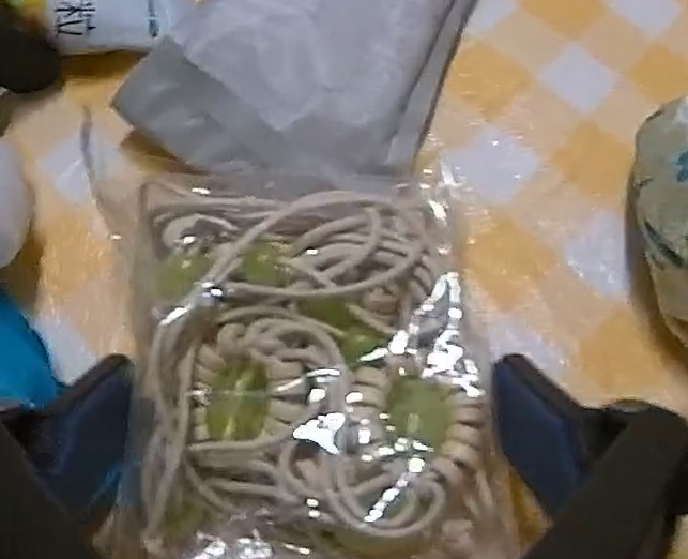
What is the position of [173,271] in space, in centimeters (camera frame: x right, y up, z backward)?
(-3.3, 0.1, -15.3)

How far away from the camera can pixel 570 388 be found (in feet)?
0.59

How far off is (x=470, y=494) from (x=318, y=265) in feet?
0.17

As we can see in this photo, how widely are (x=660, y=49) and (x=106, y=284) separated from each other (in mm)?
172

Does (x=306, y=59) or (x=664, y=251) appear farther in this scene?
(x=306, y=59)

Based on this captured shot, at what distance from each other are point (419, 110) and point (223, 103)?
51mm

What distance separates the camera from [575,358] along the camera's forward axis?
18.3cm

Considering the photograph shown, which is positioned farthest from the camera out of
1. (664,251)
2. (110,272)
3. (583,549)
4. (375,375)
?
(110,272)

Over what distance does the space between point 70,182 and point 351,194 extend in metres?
0.09

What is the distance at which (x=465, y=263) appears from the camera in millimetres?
195

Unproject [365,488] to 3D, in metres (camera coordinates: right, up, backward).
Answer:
(0.004, -0.036, -0.134)

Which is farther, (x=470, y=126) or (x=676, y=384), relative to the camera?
(x=470, y=126)

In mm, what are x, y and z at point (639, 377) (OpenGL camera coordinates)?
(70, -25, -179)

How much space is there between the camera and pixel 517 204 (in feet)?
0.66

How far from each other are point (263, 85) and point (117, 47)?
0.05 metres

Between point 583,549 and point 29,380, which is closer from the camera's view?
point 583,549

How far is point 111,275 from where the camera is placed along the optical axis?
0.20 metres

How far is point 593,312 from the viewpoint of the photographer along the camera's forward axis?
7.38 inches

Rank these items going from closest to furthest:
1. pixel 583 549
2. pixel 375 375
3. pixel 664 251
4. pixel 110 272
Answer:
pixel 583 549
pixel 375 375
pixel 664 251
pixel 110 272

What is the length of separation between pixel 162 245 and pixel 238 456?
47 mm

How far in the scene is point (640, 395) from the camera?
6.99 inches

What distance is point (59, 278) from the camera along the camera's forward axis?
0.639 ft

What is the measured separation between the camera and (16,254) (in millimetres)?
179
